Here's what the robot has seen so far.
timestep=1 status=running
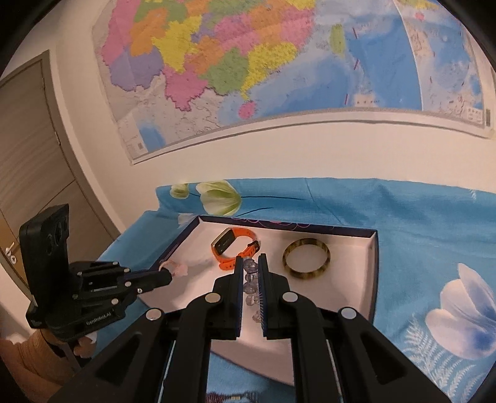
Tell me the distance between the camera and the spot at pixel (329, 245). approximately 23.5 centimetres
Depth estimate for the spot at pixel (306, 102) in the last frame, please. approximately 23.3 centimetres
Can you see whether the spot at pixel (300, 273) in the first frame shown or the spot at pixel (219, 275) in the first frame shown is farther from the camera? the spot at pixel (219, 275) in the first frame shown
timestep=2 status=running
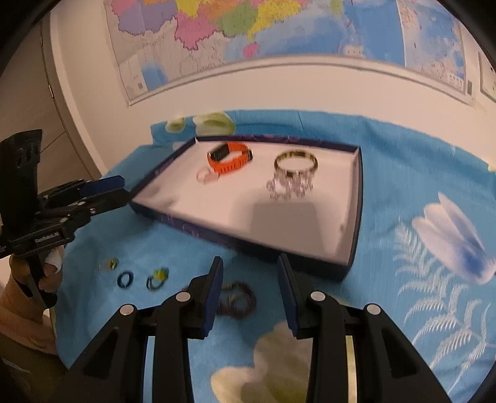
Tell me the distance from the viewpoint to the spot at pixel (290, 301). approximately 7.9 centimetres
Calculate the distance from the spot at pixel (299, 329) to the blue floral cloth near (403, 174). approximately 26.4 centimetres
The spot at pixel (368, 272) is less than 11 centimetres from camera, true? no
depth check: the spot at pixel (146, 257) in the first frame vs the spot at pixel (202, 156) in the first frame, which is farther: the spot at pixel (202, 156) in the first frame
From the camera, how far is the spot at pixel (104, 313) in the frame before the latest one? approximately 10.9 centimetres
